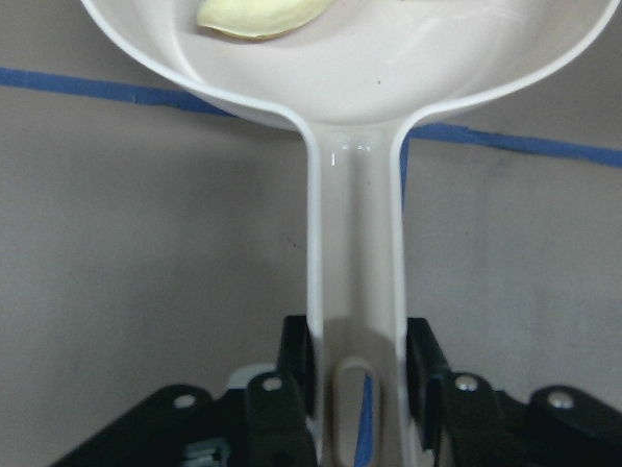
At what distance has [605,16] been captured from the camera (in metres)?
0.164

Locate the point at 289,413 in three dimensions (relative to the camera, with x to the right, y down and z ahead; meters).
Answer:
(-0.004, 0.037, 0.098)

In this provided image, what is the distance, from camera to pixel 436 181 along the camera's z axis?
10.46 inches

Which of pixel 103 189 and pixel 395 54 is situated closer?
pixel 395 54

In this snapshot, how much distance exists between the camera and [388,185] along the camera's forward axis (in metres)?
0.155

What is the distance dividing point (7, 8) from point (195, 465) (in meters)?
0.273

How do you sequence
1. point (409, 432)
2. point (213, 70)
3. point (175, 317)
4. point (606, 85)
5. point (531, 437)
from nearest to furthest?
point (531, 437) → point (409, 432) → point (213, 70) → point (175, 317) → point (606, 85)

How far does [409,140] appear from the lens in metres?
0.264

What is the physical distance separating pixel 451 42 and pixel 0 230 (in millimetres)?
236

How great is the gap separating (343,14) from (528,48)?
8.2 cm

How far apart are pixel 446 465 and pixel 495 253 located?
189mm

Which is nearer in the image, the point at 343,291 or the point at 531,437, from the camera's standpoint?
the point at 531,437

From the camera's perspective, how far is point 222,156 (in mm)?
259

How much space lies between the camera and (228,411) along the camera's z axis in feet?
0.349

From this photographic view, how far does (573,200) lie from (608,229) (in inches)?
1.01

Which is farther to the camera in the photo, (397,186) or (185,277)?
(185,277)

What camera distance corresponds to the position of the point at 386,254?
0.151m

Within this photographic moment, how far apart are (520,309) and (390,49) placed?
0.152m

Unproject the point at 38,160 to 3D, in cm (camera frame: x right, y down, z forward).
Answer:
(-14.1, -3.8, 25.1)

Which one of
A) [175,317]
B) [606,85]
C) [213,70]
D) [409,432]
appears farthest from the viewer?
[606,85]

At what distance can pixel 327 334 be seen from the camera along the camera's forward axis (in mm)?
148

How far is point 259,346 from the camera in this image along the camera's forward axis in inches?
9.66

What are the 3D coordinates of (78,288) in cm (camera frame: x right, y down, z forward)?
(-11.7, 2.7, 24.4)
